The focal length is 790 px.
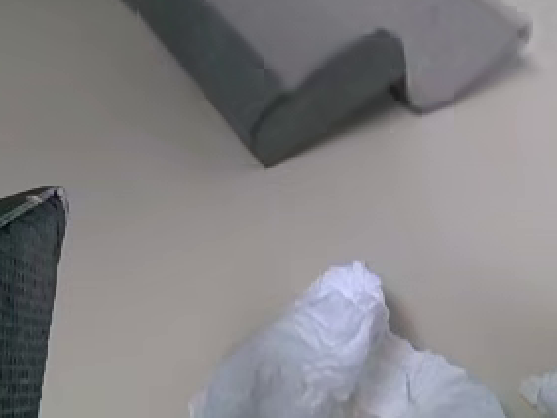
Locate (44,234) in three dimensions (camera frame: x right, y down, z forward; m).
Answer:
(-0.027, 0.003, 0.091)

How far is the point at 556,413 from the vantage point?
0.639 ft

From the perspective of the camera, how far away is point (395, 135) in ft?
0.876

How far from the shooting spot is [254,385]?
176 mm

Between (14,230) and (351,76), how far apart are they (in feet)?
0.614

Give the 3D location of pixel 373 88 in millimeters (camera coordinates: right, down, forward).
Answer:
(33, -42, 267)

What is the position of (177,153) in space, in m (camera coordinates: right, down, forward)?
(-0.032, -0.018, 0.248)

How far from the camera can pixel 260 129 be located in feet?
0.812

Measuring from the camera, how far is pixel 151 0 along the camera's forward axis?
0.276 metres

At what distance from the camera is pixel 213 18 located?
0.847 feet

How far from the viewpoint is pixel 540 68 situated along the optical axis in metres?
0.303

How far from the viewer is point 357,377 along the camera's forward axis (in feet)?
0.580

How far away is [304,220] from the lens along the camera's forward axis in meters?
0.235
